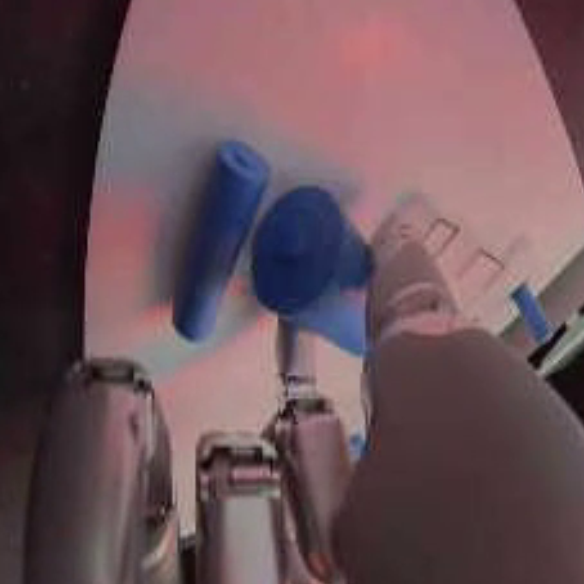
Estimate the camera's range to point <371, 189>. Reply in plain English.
Somewhere near 124 mm.

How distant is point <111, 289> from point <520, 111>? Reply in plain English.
160 mm

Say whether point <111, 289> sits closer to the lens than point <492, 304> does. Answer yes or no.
Yes

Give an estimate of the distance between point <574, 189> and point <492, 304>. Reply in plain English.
About 99 mm, straight-line.

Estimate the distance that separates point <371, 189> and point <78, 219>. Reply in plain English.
Just about 93 mm.

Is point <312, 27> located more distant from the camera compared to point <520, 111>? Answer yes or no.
No

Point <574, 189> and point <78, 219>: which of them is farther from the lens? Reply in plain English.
Point <574, 189> is more distant.

